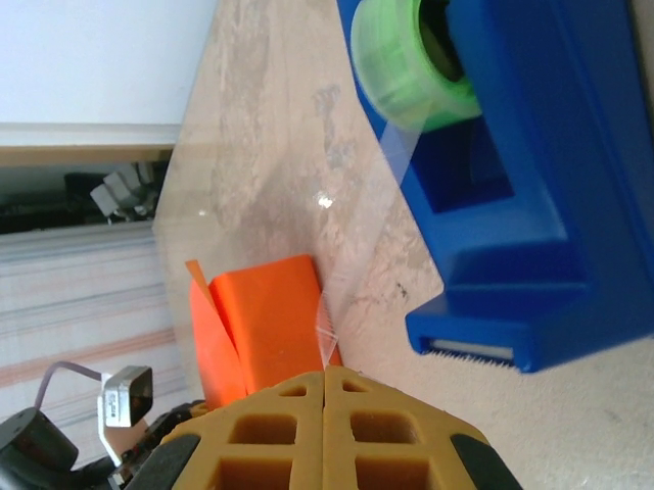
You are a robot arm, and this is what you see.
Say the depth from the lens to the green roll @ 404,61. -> 0.099m.
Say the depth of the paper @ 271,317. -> 0.274m.
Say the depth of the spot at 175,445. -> 0.061m.
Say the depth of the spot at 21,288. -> 0.788m.
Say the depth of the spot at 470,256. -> 0.126m.
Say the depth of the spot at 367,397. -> 0.076m.
